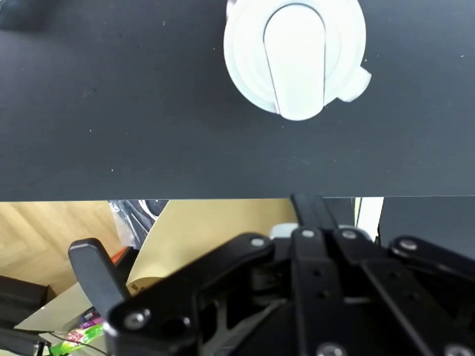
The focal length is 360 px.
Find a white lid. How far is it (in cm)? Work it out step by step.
Position in the image: (294, 42)
Opposite edges: (225, 60), (361, 60)
Apparent size = 361 - 225 = 136 px
Physical size ≈ 8.6 cm
Depth = focal length × physical size / apparent size = 360 × 8.6 / 136 = 22.8 cm
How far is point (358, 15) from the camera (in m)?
0.213
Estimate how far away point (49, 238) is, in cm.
159.5
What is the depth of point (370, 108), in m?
0.492
